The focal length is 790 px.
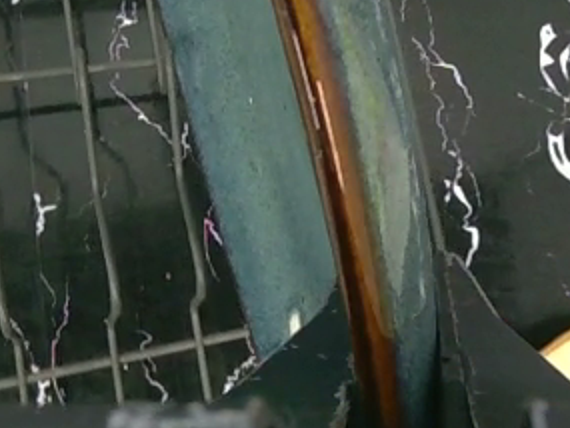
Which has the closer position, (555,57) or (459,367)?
(459,367)

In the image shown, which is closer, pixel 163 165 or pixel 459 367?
pixel 459 367

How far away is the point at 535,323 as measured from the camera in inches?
13.29

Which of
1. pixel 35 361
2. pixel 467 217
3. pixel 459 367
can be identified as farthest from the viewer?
pixel 467 217

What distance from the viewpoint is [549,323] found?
338mm

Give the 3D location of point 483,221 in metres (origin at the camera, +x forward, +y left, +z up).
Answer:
(0.342, -0.088, -0.003)

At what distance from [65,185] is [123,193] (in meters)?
0.022

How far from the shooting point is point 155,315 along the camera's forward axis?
32.2 centimetres

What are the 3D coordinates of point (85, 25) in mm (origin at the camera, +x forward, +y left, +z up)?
(336, 81, 78)

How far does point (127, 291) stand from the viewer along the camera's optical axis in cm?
32.3

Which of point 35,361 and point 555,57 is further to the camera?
point 555,57

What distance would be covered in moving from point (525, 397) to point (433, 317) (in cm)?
2.4

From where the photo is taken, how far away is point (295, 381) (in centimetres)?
8.8

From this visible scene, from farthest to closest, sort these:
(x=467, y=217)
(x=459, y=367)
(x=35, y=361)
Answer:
(x=467, y=217), (x=35, y=361), (x=459, y=367)

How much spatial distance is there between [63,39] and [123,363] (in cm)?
13.2

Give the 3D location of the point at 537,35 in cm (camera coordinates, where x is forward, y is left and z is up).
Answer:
(35.9, -12.0, 8.6)

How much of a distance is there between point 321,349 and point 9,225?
0.249m

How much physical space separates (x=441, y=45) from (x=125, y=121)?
14.3 centimetres

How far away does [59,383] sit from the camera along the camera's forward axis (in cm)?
31.5

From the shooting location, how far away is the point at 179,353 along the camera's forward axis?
0.321 meters

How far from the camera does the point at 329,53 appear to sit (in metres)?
0.081

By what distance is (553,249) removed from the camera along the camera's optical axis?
1.127 ft

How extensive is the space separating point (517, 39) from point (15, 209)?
0.753 ft
